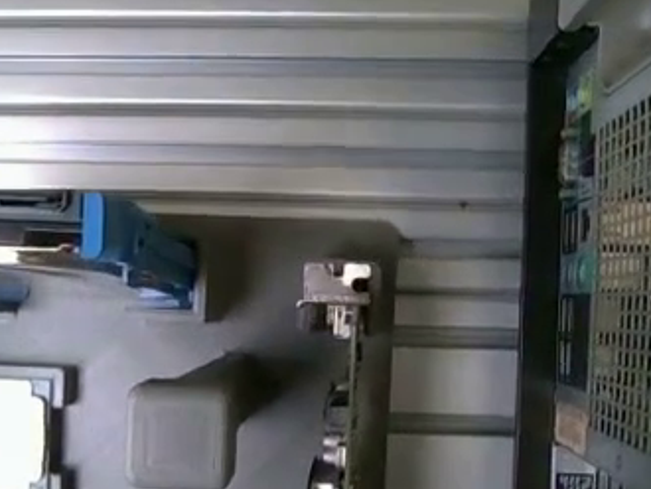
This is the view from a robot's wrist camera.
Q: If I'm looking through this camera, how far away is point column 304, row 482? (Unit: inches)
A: 13.3 in
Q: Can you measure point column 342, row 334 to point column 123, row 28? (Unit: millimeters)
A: 190 mm
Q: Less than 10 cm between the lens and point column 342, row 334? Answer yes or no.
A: No
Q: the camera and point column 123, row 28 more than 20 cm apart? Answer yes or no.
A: Yes
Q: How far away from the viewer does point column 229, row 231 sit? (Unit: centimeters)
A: 34.9 cm
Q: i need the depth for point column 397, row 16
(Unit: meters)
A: 0.364 m
